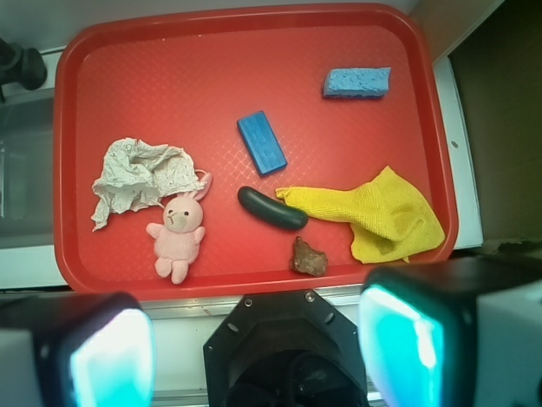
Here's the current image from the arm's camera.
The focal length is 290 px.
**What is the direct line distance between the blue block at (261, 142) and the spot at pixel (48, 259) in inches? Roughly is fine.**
10

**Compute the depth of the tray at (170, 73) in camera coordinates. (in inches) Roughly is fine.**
12

